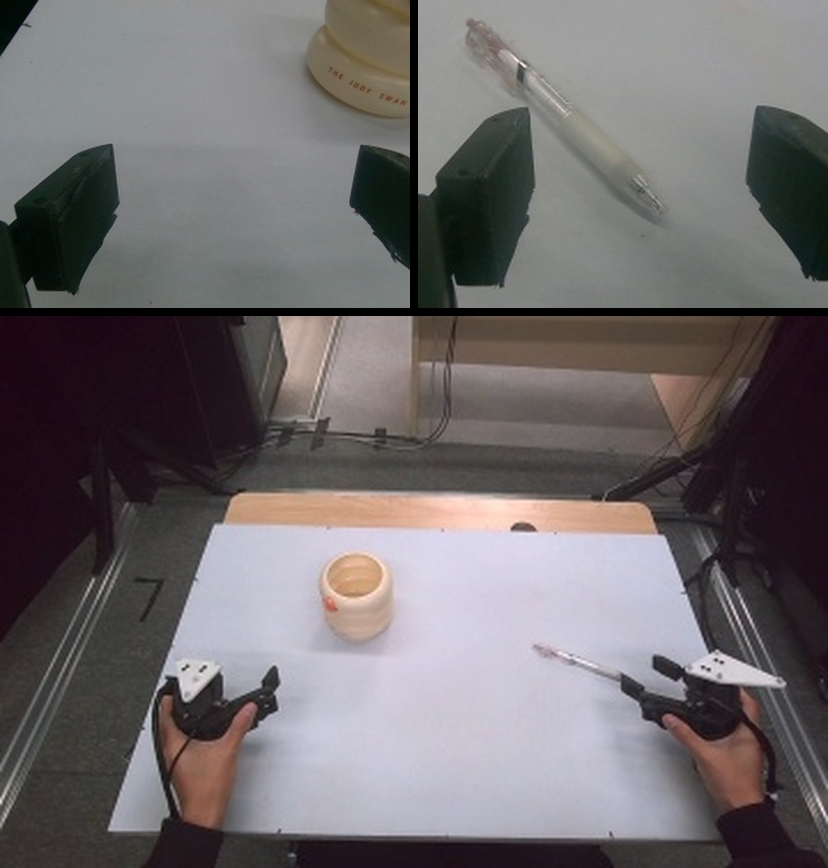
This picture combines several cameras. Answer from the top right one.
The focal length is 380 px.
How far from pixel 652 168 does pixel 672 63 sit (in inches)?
2.51

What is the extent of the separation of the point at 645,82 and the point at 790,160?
10.5 centimetres

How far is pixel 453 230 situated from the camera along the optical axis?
7.1 centimetres

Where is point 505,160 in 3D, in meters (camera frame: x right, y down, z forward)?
(-0.025, 0.001, 0.081)

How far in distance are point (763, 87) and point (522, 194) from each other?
131 millimetres

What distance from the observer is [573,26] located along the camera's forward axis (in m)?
0.205

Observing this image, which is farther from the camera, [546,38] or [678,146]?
[546,38]

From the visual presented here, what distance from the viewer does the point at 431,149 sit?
0.514 ft

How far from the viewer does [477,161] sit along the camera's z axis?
0.246ft

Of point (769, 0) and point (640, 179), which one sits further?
point (769, 0)

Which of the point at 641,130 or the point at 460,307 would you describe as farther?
the point at 641,130

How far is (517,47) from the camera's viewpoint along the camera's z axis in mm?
195

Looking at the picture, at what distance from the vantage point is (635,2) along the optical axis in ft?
0.714

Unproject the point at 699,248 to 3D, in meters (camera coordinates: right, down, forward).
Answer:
(0.026, 0.033, 0.133)

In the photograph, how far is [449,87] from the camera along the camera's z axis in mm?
178

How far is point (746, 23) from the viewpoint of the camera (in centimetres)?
20.6

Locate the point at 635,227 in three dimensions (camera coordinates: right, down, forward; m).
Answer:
(0.004, 0.026, 0.137)

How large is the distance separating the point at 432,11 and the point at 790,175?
218 mm

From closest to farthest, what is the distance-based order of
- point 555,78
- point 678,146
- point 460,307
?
point 460,307, point 678,146, point 555,78

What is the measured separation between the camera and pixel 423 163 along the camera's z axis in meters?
0.153

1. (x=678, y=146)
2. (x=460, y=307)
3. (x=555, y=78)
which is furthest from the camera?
(x=555, y=78)

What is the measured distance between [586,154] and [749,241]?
68mm

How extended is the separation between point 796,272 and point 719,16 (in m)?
0.142
